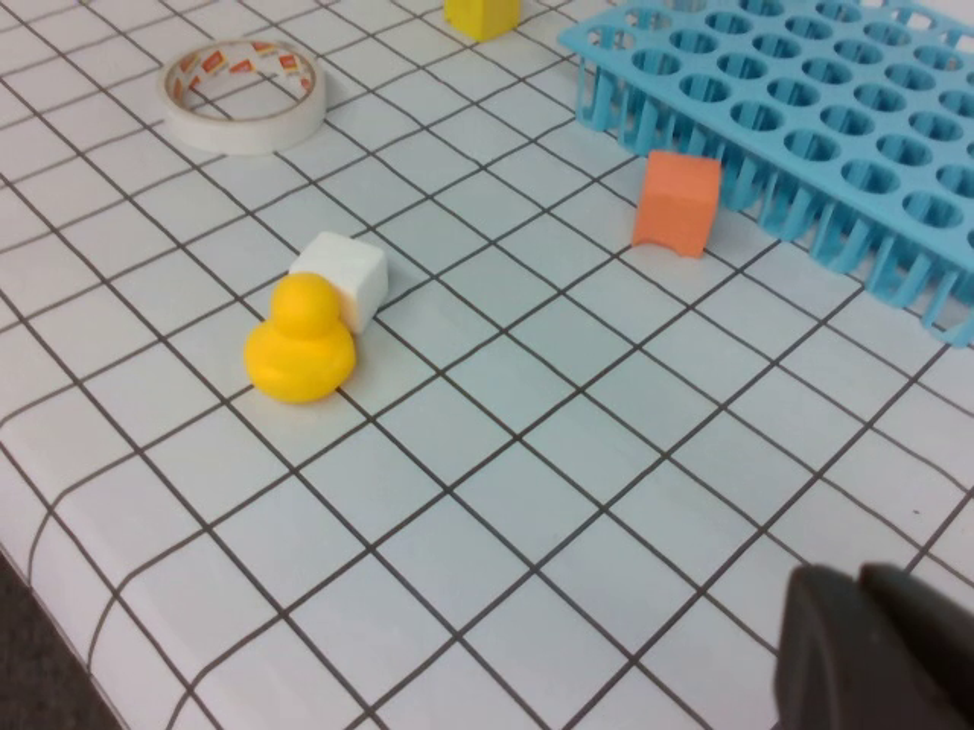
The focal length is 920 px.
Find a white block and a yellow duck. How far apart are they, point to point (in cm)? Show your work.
White block: at (353, 265), depth: about 41.5 cm
Yellow duck: at (299, 356), depth: about 38.5 cm
Offset across the image: about 4.6 cm
Depth offset = 41.5 - 38.5 = 3.0 cm
Total distance = sqrt(offset across the image^2 + depth offset^2) = sqrt(4.6^2 + 3.0^2) = 5.5 cm
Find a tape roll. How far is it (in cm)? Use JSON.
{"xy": [224, 60], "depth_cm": 58.1}
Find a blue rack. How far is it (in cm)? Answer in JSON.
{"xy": [830, 105], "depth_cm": 48.4}
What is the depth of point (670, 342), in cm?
42.5
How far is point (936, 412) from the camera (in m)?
0.403
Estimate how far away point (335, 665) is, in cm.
31.5
